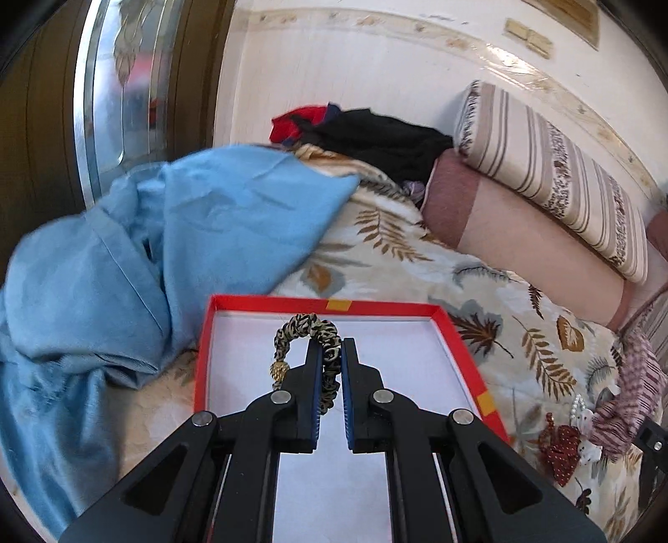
What depth would a depth sensor at the camera report for point (308, 445)? (Unit: inches) Tell me briefly. Answer: I'd say 2.6 inches.
Judging from the image, how far is the leopard-print scrunchie at (330, 351) from the red box at (451, 339)? (Unit: inches) Tell me briefly. Answer: About 8.6 inches.
Distance between the leaf-print bed at (522, 313) and point (161, 171) please
(Unit: inches) Tell me briefly. Answer: Around 29.6 inches, point to point.
i need the depth for the leopard-print scrunchie at (330, 351)
(Unit: inches) Tell me briefly. Answer: Roughly 4.5 inches.
